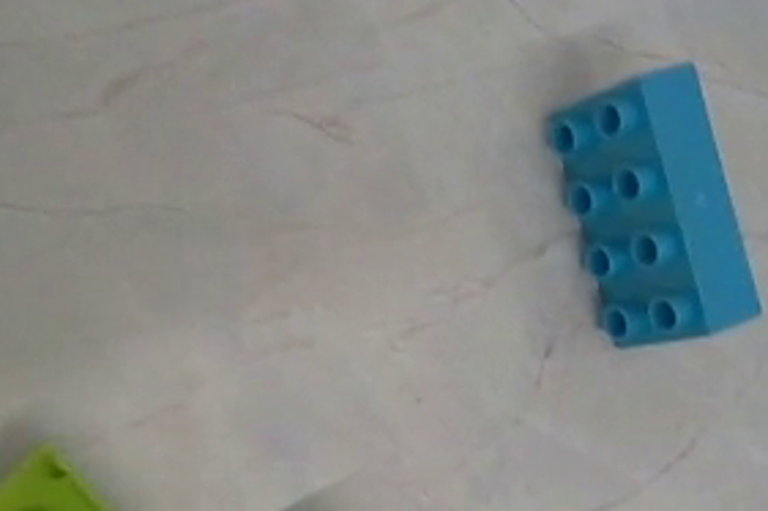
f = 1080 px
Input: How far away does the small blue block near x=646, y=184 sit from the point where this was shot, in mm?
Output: 251 mm.
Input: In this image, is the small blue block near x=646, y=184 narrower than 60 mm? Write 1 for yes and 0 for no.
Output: 1
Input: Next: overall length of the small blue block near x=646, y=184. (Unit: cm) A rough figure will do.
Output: 6 cm.
